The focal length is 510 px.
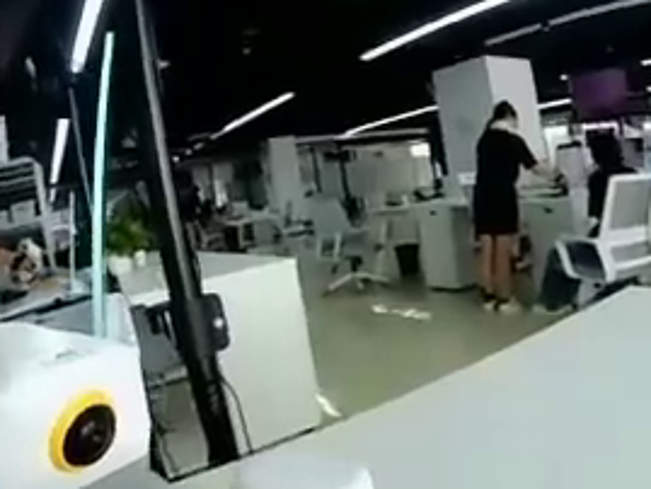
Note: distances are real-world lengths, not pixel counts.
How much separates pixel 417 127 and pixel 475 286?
243.0 centimetres

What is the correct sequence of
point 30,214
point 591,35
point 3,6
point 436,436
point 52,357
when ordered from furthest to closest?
1. point 591,35
2. point 30,214
3. point 3,6
4. point 436,436
5. point 52,357

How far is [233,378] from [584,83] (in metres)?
3.196

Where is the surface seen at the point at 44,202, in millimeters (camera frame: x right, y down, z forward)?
(-2567, -447, 4196)

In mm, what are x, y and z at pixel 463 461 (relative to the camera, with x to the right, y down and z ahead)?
(122, 185, 403)

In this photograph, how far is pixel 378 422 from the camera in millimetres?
508

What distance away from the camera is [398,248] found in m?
4.824

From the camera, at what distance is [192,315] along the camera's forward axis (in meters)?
0.518

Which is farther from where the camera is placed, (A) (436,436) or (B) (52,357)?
(A) (436,436)

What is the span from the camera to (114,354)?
146 millimetres

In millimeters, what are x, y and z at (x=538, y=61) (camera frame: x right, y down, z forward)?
(2472, -2173, 5332)

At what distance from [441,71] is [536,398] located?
543.7cm

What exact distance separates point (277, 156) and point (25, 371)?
5.325 m

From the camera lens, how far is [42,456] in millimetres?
121

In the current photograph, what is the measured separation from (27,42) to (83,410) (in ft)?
14.251

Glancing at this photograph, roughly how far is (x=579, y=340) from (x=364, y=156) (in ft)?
16.155

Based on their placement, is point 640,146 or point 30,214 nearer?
point 640,146

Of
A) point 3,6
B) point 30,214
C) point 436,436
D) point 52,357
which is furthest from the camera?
point 30,214

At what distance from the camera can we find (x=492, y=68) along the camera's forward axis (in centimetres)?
491.6

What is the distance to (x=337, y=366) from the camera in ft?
9.517

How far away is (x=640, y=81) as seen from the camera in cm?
290.4

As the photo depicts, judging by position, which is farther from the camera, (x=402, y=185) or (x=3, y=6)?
(x=402, y=185)

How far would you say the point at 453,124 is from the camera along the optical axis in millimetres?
5302
